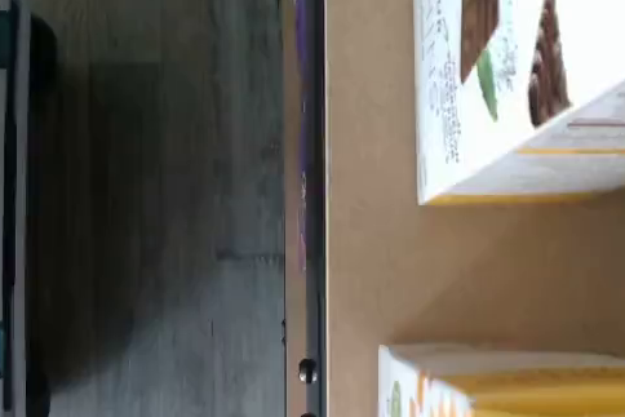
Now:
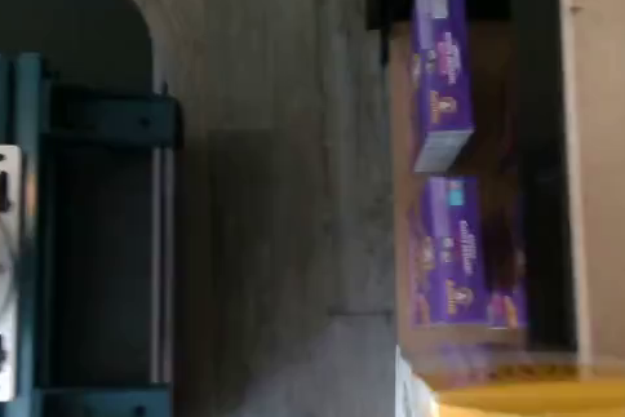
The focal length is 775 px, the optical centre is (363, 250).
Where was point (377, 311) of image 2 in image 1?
[268, 255]
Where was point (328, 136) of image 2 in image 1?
[219, 70]
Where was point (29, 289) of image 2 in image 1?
out of view
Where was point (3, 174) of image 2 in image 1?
out of view
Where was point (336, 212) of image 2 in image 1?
[227, 151]
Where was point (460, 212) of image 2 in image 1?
hidden
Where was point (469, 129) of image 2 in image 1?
hidden
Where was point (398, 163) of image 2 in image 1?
[288, 100]
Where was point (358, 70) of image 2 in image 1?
[252, 1]
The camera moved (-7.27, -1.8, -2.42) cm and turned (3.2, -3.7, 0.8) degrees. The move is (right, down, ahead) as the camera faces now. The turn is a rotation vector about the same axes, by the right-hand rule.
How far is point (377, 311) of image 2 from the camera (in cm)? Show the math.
In image 1: (268, 255)
Lens distortion: small
Without the rotation = (268, 255) rotated by (-3.2, 3.7, -0.8) degrees = (319, 299)
Disparity in x = 319 − 377 = -58 px
Pixels from centre = 319 − 363 = -44 px
Depth = (focal length × move right − pixels from centre × move ahead) / disparity = (775 × (-7.27) − (-44) × (-2.42)) / (-58) = (-5634.25 − 106.48) / (-58) = -5740.73 / (-58) = 99.0 cm
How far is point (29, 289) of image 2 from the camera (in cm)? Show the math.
In image 1: out of view, so can't triangulate
Depth ≈ 58.5 cm
